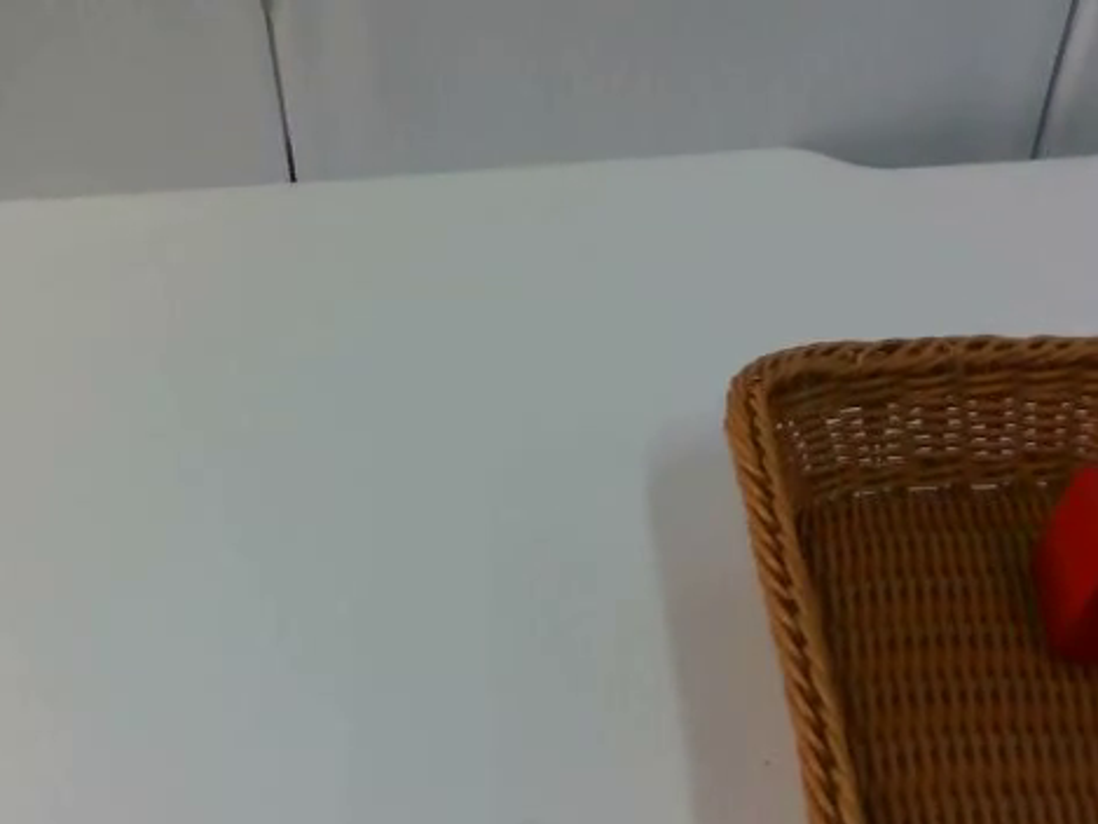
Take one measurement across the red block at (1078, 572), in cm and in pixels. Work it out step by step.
Actual span: about 6.5 cm
Edges: (1078, 471), (1078, 661)
Span in pixels = 661 - 471 = 190 px
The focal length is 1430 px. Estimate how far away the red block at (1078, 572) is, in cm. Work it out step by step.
Depth = focal length * actual span / span in pixels = 1430 * 6.5 / 190 = 48.9 cm
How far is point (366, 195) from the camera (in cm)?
77.1
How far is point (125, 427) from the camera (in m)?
0.65
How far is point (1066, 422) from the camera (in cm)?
55.7
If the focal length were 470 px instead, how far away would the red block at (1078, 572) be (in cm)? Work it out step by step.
Depth = focal length * actual span / span in pixels = 470 * 6.5 / 190 = 16.1 cm
